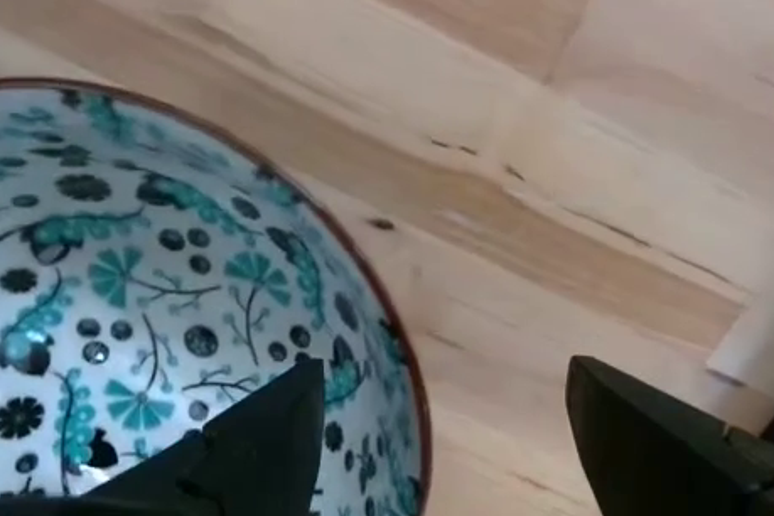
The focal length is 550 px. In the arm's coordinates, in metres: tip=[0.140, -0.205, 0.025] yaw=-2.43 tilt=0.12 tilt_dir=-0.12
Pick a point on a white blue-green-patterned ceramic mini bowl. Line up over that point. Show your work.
White blue-green-patterned ceramic mini bowl: pixel (105, 274)
Where the gripper would land: (451, 317)
Offset right in the image ≈ -0.091 m
Offset up in the image ≈ 0.012 m
Image right, in the arm's axes = (cos(yaw), sin(yaw)) = (cos(-2.43), sin(-2.43)) = (-0.757, -0.653)
Image up, in the arm's axes = (-sin(yaw), cos(yaw)) = (0.653, -0.757)
Move = offset right × image right + offset up × image up = -0.091 × (-0.757, -0.653) + 0.012 × (0.653, -0.757) = (0.077, 0.050) m
Target = tip + move = (0.140, -0.205) + (0.077, 0.050) = (0.217, -0.155) m
Distance to move = √(0.077² + 0.050²) = 0.092 m
Lined up already (within 0.02 m)? 0.092 ≥ 0.02, so no
